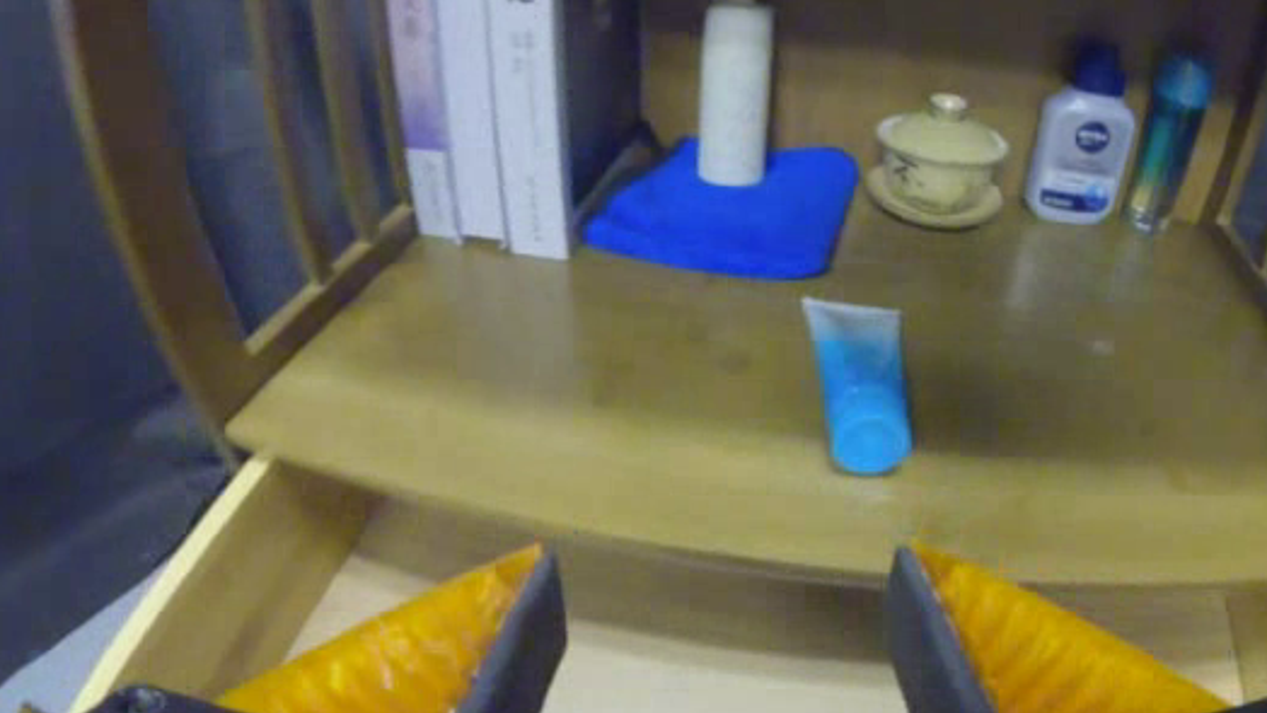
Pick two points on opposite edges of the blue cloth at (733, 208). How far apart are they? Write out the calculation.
Physical size ≈ 13.6 cm
Edge pixels: (610, 200), (841, 216)
Size in the image = √((841 − 610)² + (216 − 200)²) = 232 px
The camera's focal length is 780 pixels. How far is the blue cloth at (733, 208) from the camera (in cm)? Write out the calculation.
Distance from the camera = focal length × physical size / size in the image = 780 × 13.6 / 232 = 45.7 cm
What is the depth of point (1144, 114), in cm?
48.4
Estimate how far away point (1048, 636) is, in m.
0.105
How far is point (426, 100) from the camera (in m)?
0.391
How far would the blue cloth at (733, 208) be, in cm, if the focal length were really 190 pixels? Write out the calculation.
Distance from the camera = focal length × physical size / size in the image = 190 × 13.6 / 232 = 11.1 cm
